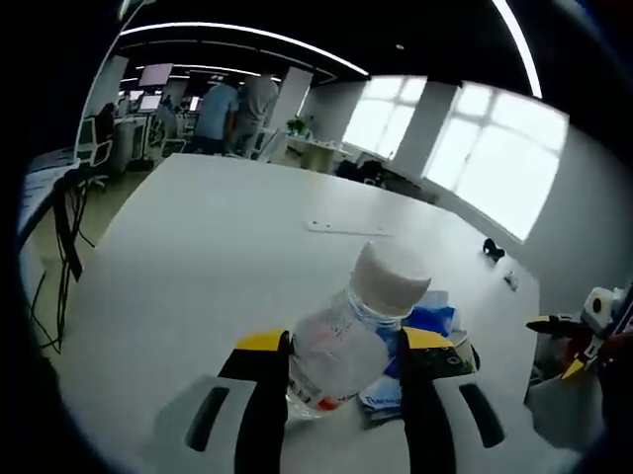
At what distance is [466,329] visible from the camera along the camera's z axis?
0.340 meters

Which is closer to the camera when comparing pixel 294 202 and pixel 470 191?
pixel 294 202

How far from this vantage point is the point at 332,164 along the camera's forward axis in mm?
3066

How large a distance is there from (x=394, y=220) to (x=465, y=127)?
2.516 m

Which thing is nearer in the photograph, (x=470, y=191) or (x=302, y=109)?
(x=470, y=191)

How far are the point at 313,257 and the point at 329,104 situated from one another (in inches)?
226.32

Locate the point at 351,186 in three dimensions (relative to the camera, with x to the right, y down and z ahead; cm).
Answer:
(7.1, -28.4, 101.6)

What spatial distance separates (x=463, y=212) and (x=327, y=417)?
2.628m

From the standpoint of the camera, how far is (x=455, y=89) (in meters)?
2.092

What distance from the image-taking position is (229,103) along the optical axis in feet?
5.595

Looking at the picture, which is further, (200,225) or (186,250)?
(200,225)

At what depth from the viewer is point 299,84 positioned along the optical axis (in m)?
4.372

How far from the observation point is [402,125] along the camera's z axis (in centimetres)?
304.1

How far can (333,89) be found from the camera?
15.196ft

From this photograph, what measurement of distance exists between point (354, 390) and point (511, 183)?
263.2 cm

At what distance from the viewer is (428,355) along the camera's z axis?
0.071m

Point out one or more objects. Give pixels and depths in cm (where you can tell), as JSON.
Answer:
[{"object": "flat white strip", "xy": [346, 227], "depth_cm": 55.0}, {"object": "water bottle", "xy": [341, 342]}]

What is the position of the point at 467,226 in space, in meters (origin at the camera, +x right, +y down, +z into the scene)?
(1.071, -0.136, 1.488)
